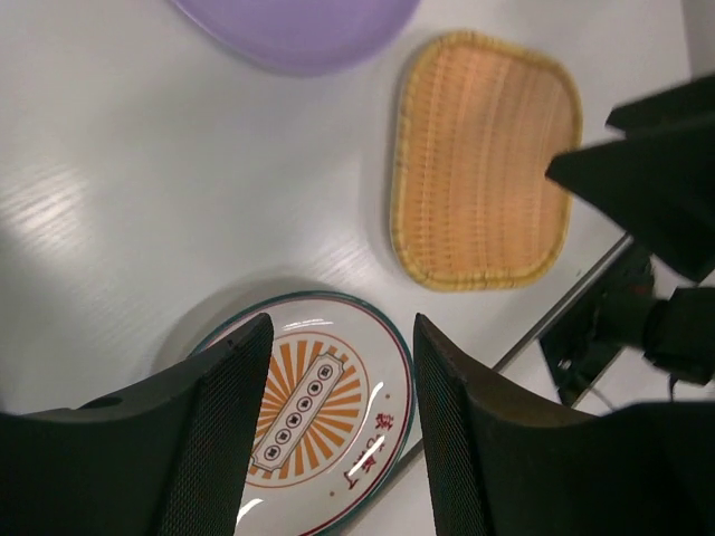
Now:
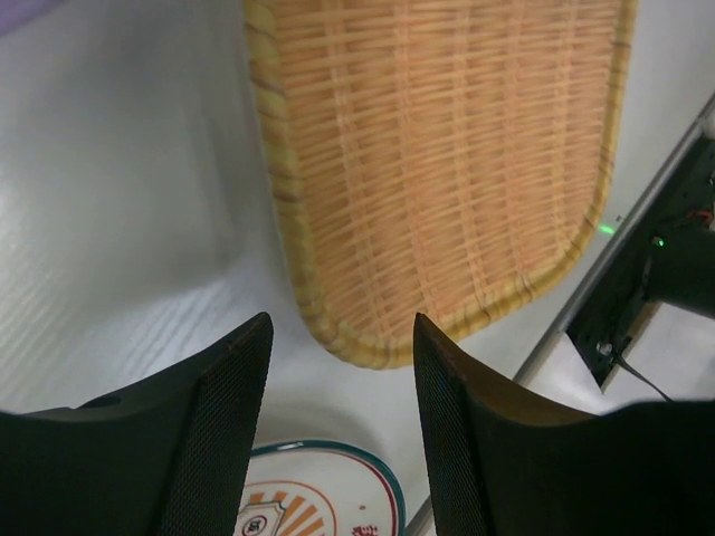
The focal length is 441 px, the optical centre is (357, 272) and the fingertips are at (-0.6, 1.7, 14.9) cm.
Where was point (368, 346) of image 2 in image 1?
[418, 266]
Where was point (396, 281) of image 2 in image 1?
[437, 240]
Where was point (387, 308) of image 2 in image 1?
[430, 252]
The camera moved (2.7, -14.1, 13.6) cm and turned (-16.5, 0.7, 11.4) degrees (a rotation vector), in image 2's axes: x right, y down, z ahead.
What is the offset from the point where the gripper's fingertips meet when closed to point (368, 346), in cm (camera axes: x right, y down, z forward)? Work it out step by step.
Match in image 1: (418, 266)
Lens distortion: small
With the camera's turn undone = (418, 266) rotated by (16.5, -0.7, -11.4) degrees = (400, 123)
Parallax in y = 123 - 346 = -223 px
Pixels from centre = 123 - 272 = -149 px
Depth = (focal length * move down - pixels from centre * move ahead) / parallax = (441 * (-14.1) - (-149) * 13.6) / (-223) = (-6218.1 - (-2026.4)) / (-223) = -4191.7 / (-223) = 18.8 cm
Right of the camera = (x - centre x) * depth / focal length = (368 - 357) * 18.8 / 441 = 0.5 cm
Down from the camera = (y - centre y) * depth / focal length = (346 - 272) * 18.8 / 441 = 3.2 cm
From the fingertips = (right, down, depth) - fingertips = (0.5, 3.2, 18.8) - (-0.6, 1.7, 14.9) = (1.1, 1.5, 3.9) cm
Between the fingers? no
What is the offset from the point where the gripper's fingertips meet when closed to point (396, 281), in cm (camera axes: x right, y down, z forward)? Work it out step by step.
Match in image 1: (437, 240)
Lens distortion: small
With the camera's turn undone = (437, 240) rotated by (16.5, -0.7, -11.4) degrees = (415, 91)
Parallax in y = 91 - 281 = -190 px
Pixels from centre = 91 - 272 = -181 px
Depth = (focal length * move down - pixels from centre * move ahead) / parallax = (441 * (-14.1) - (-181) * 13.6) / (-190) = (-6218.1 - (-2461.6)) / (-190) = -3756.5 / (-190) = 19.8 cm
Right of the camera = (x - centre x) * depth / focal length = (396 - 357) * 19.8 / 441 = 1.8 cm
Down from the camera = (y - centre y) * depth / focal length = (281 - 272) * 19.8 / 441 = 0.4 cm
From the fingertips = (right, down, depth) - fingertips = (1.8, 0.4, 19.8) - (-0.6, 1.7, 14.9) = (2.4, -1.3, 4.9) cm
Between the fingers? no
